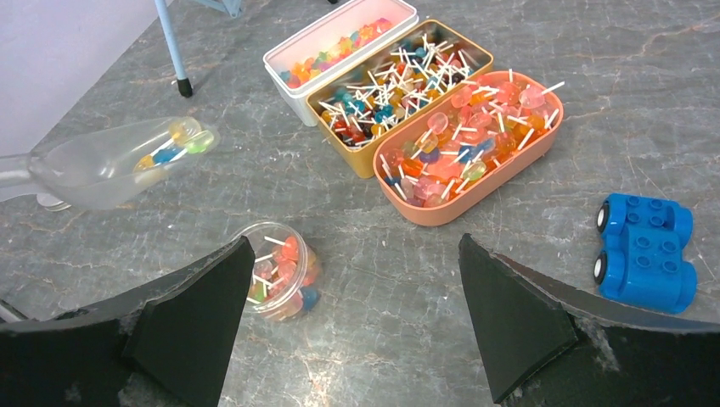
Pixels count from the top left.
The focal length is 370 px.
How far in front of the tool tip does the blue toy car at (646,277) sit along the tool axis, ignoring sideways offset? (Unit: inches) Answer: 2 inches
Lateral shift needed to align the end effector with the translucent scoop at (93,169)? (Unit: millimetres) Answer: 180 millimetres to the left
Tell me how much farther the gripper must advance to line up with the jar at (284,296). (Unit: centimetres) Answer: 5 centimetres
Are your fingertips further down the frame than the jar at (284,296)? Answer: No
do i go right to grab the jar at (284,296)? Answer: No
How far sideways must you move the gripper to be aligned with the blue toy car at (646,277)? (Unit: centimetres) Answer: 21 centimetres to the right
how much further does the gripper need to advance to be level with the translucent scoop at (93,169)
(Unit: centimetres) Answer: 9 centimetres
